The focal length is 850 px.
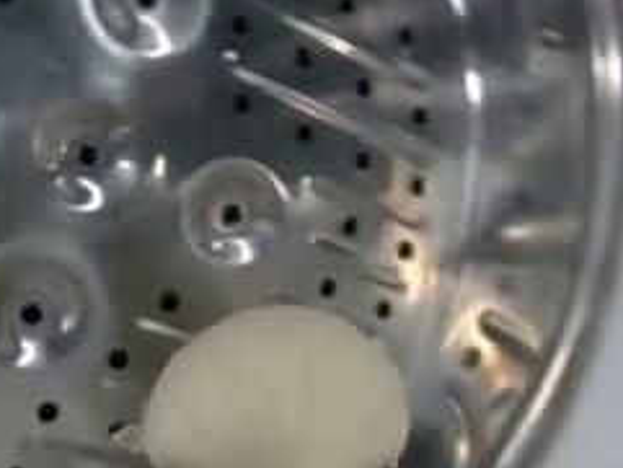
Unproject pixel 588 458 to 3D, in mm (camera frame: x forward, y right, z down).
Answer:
(554, 177, 145)

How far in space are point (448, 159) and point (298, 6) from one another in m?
0.073

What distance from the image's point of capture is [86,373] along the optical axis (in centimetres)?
26.4

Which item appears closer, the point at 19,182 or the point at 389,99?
the point at 19,182

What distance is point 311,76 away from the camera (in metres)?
0.286

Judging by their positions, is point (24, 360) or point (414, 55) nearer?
point (24, 360)

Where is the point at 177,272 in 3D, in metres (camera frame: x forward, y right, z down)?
(0.273, -0.044, 0.013)

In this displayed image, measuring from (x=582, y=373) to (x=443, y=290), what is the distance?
0.182ft

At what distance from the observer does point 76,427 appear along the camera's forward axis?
264 mm

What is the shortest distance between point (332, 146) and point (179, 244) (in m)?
0.061

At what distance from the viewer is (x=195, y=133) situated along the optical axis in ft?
0.898

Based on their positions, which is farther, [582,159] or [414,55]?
[414,55]

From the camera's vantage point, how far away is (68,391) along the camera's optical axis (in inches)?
10.33

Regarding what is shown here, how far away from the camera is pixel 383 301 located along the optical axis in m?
0.300

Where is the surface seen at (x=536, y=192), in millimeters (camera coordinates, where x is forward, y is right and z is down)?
(283, 72, -13)

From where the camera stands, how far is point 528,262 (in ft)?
0.933

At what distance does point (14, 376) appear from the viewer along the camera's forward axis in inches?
10.06

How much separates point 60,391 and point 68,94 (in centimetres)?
9.2

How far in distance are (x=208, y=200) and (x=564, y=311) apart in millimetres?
117

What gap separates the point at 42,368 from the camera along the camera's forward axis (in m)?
0.259

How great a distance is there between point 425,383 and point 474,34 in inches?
4.67
